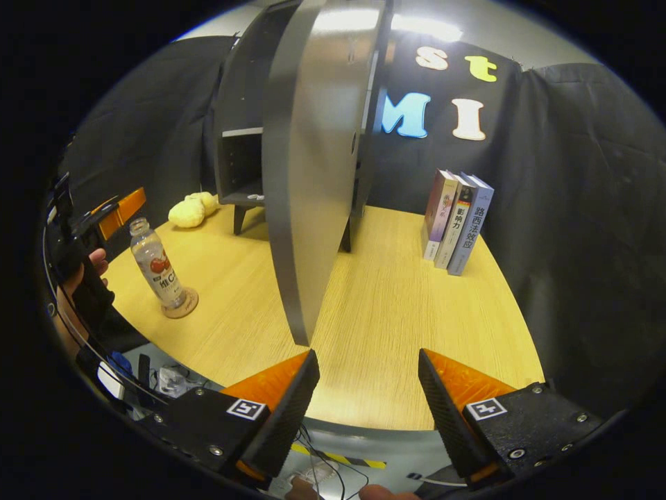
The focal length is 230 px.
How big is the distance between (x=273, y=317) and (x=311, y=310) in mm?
190

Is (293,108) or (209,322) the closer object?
(293,108)

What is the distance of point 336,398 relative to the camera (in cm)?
24.4

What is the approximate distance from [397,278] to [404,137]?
72.1cm

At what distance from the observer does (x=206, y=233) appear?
1.913 feet

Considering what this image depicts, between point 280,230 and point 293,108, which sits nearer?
point 293,108

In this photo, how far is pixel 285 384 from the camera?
0.10 m

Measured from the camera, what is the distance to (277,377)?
0.11m

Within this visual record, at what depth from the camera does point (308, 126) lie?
0.12 metres

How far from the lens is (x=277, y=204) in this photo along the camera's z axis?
0.13 m

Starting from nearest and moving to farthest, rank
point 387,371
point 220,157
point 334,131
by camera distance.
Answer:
point 334,131 → point 387,371 → point 220,157

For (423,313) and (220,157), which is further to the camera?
(220,157)

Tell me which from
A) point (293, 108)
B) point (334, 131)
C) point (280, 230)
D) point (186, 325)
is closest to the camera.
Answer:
point (293, 108)

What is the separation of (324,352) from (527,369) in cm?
38.1

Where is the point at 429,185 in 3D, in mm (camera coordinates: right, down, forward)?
(401, -317, 846)

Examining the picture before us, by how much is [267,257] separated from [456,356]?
1.502 ft

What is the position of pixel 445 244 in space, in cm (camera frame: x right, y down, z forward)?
(25.7, -1.5, 46.1)

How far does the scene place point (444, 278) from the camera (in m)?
0.46

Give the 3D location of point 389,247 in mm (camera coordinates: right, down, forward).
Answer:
(146, -7, 559)

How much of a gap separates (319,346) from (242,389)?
9.89 inches

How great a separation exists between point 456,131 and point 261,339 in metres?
1.07

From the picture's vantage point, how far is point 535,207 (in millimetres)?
563

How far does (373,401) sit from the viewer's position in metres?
0.24
